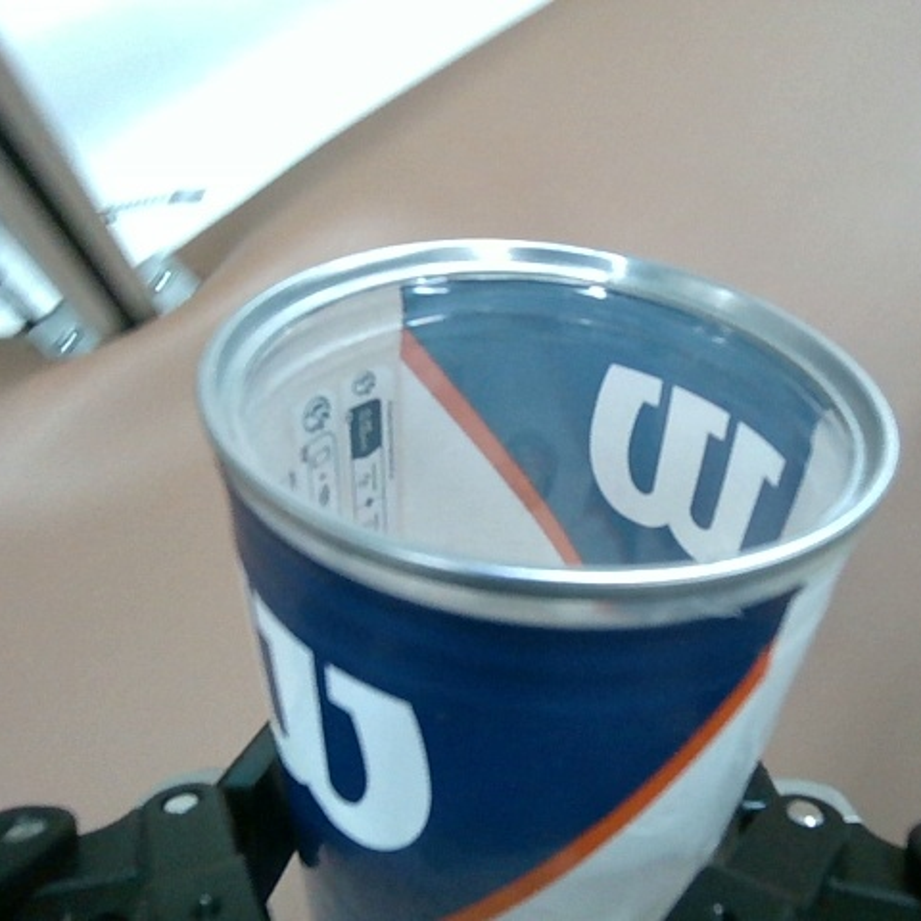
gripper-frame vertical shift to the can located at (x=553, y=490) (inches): 2.2 up
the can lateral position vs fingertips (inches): 0.4 to the right
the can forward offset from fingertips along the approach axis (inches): 0.6
